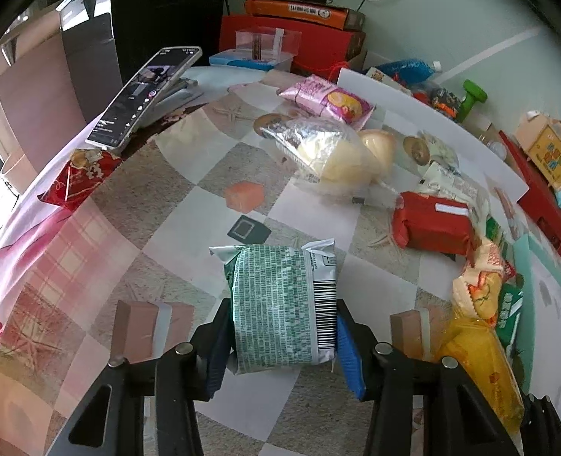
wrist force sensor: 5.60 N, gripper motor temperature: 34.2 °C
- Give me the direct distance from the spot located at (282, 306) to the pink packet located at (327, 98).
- 21.8 centimetres
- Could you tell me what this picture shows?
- A robot gripper reaches over a table with a patterned cloth, where a shiny green-wrapped item sits in front and various snack packets, a remote-like device and other items lie around it.
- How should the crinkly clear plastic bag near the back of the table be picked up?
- Gently, without squeezing hard.
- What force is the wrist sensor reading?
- The wrist force sensor reads 5.60 N.
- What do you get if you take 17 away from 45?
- Taking 17 away from 45 leaves 28.
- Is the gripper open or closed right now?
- The gripper is open.
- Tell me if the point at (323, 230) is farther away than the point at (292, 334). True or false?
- true
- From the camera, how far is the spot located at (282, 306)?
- 10.1 centimetres
